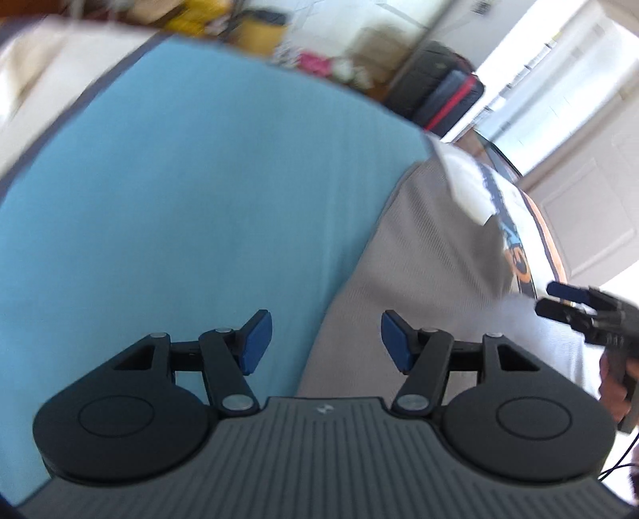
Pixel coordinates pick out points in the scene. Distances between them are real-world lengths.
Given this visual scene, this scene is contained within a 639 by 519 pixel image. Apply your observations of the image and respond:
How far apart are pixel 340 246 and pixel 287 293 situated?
7.8 centimetres

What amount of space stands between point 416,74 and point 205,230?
1.276 m

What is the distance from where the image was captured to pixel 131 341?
0.527ft

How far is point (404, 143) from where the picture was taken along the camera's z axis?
18.23 inches

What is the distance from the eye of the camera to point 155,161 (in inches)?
9.24

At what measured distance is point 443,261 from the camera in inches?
12.85

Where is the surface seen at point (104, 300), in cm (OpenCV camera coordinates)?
(-15.3, 3.3, 16.3)

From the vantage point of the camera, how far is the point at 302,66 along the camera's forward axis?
134.0 cm

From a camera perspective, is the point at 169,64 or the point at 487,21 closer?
the point at 169,64

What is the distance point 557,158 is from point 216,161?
2.148 meters

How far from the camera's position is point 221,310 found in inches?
7.98

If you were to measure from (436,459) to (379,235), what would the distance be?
26.4 cm

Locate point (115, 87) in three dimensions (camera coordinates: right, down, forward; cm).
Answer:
(-25.6, -20.2, 25.4)

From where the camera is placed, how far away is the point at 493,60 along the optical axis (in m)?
0.938

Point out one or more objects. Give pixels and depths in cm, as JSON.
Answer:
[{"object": "grey shirt", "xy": [419, 272], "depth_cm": 29.8}, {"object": "blue bedspread", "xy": [200, 191], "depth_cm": 24.3}]

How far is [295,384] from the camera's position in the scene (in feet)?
0.654

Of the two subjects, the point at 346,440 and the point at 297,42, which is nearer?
the point at 346,440

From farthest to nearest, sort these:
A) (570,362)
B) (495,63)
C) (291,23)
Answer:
(291,23) → (495,63) → (570,362)
